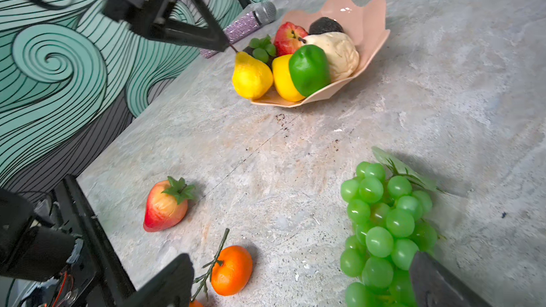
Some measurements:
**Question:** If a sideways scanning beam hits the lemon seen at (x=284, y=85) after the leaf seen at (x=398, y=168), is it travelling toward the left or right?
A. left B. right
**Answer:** A

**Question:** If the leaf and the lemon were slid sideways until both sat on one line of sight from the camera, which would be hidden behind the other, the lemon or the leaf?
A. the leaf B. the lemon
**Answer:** B

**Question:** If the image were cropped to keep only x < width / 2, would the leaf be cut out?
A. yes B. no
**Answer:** A

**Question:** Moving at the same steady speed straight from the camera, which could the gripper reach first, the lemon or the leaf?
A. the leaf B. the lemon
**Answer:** A

